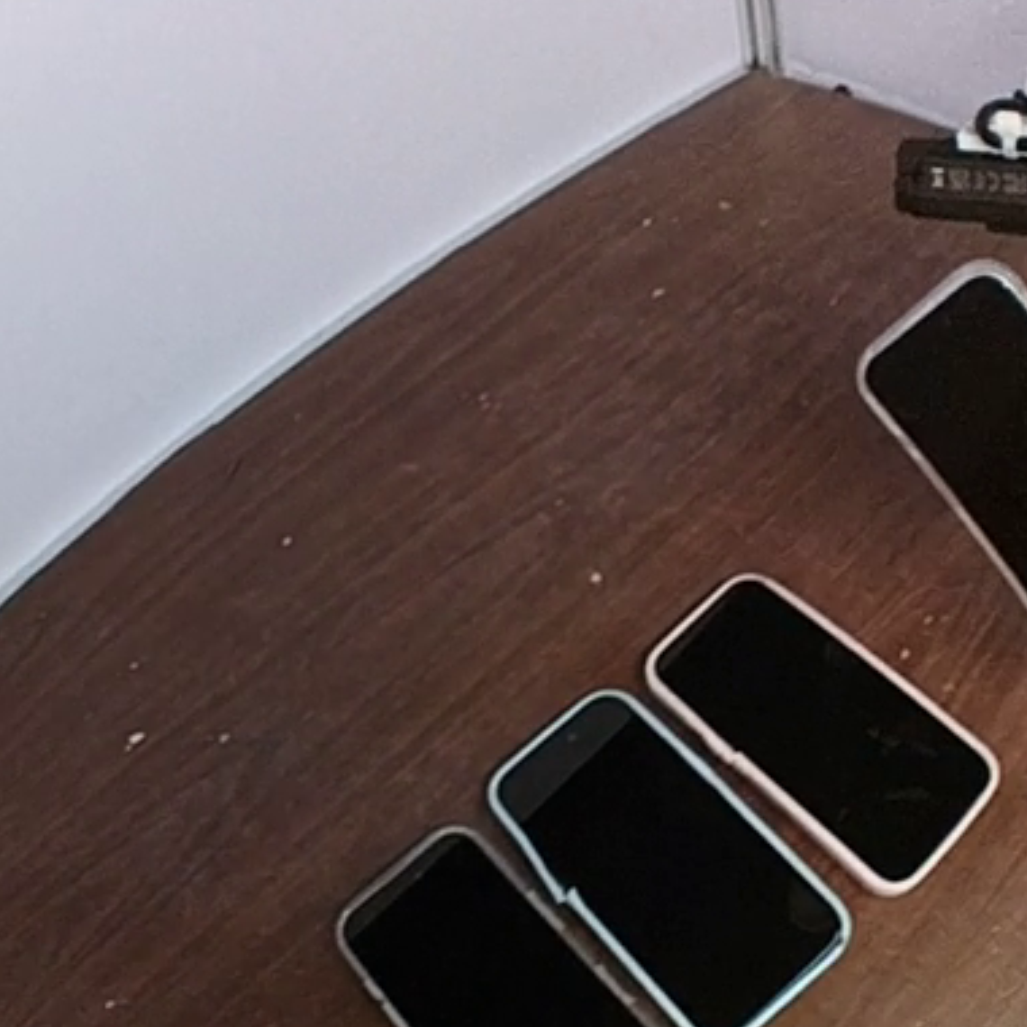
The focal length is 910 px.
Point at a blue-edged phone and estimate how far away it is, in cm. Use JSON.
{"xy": [625, 822], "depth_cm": 35.6}
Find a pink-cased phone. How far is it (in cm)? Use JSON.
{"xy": [666, 695], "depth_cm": 38.1}
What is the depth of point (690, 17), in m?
0.654
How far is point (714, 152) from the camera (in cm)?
62.3
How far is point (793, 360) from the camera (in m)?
0.482
